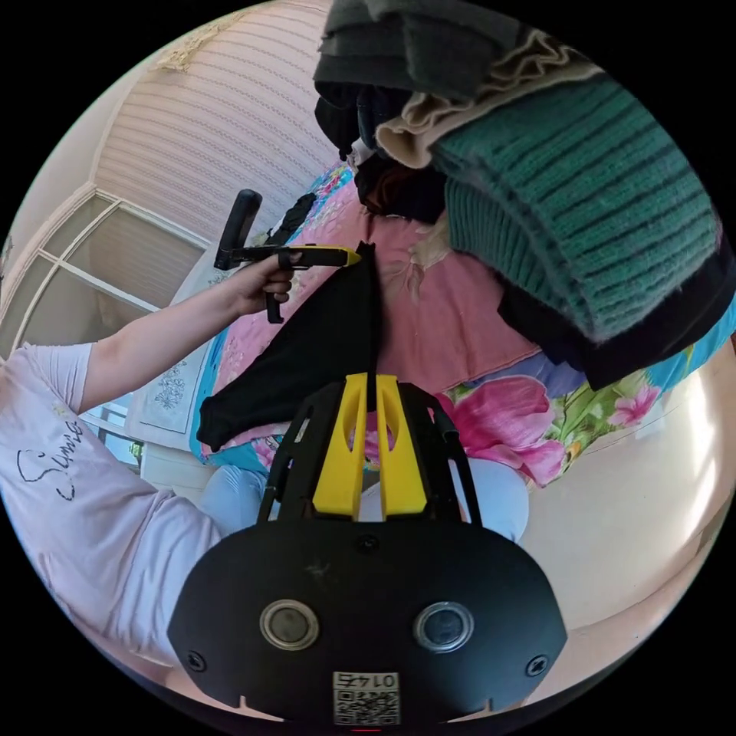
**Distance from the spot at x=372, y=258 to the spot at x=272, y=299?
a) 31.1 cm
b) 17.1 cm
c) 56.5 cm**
b)

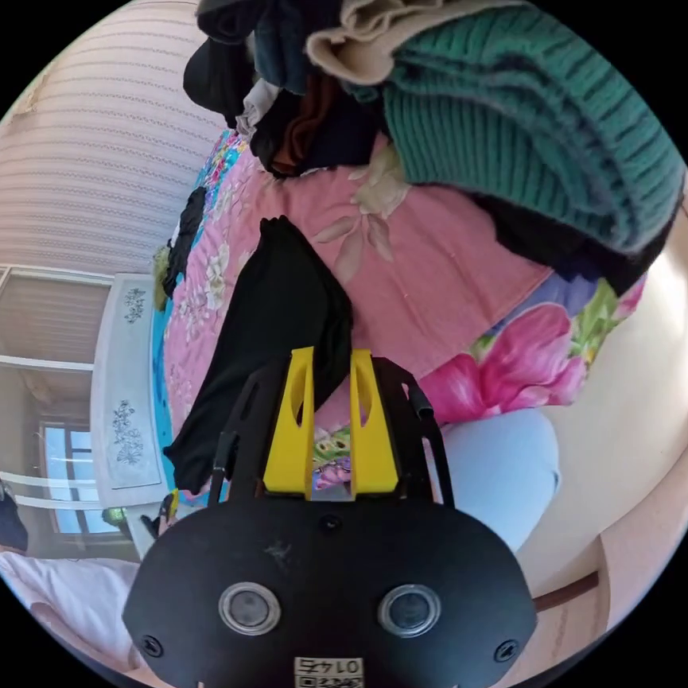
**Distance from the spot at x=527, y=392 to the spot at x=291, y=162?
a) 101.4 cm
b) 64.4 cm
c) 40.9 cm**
c)

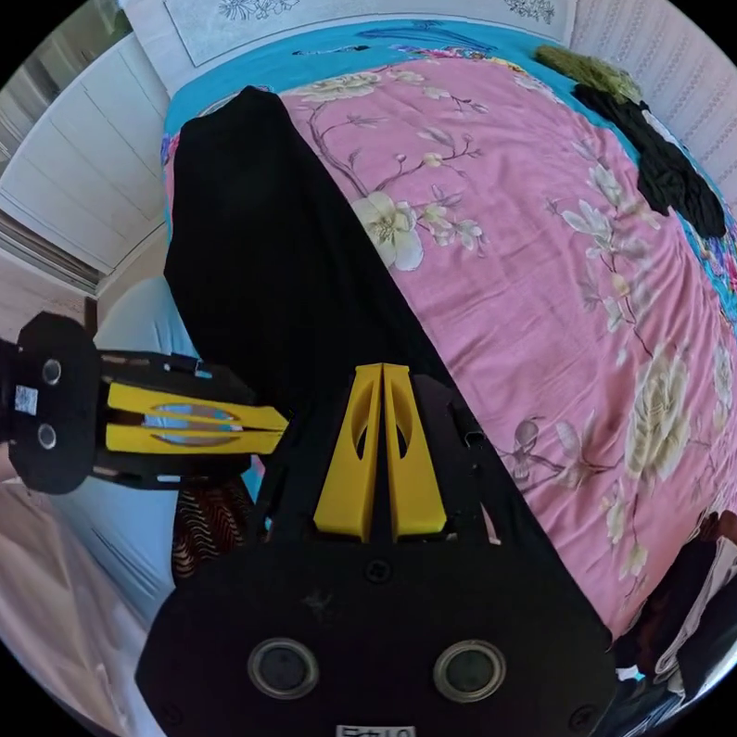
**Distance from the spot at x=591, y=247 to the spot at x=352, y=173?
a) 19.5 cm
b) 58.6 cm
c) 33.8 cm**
c)

